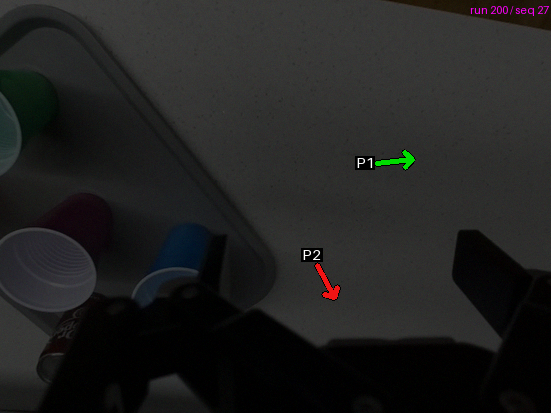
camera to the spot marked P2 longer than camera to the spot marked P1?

Yep.

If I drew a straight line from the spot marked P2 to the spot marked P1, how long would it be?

Around 8.3 inches.

